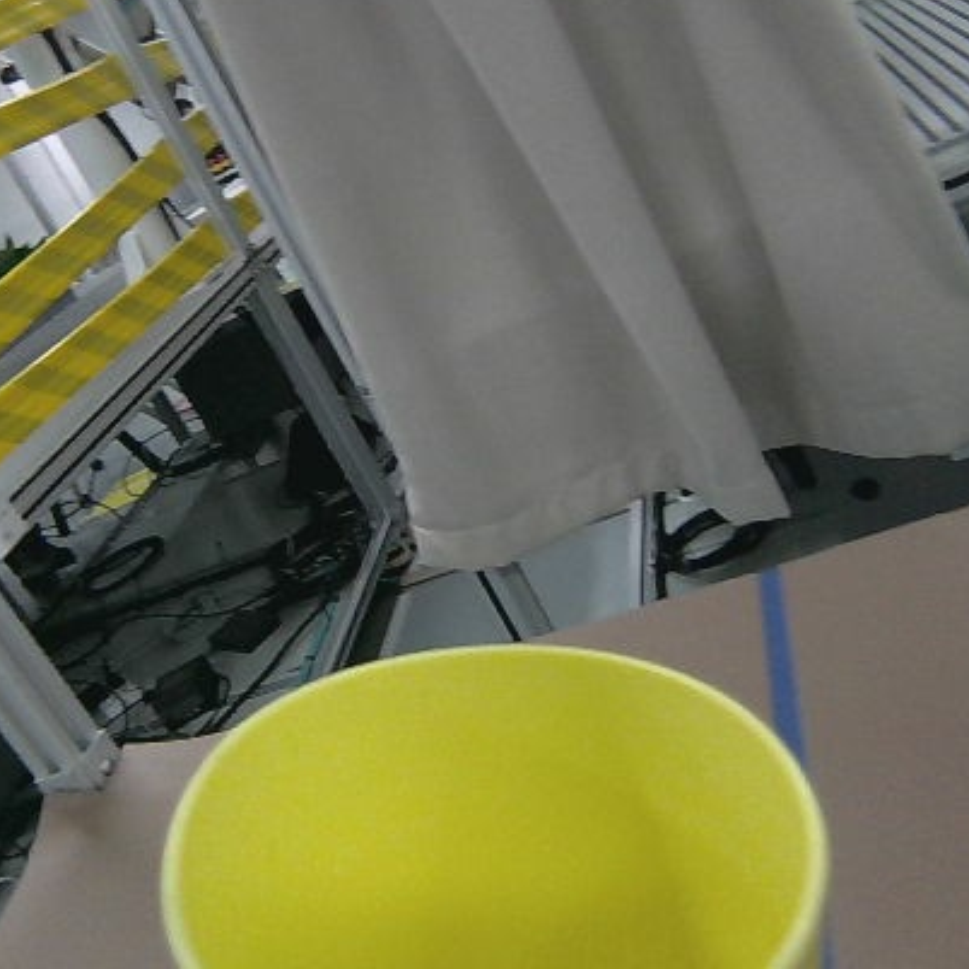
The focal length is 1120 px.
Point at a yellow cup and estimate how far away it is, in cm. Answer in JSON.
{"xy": [529, 806], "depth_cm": 16.3}
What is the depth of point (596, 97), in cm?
100.7
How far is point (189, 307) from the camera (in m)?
2.17
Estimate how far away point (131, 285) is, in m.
2.05
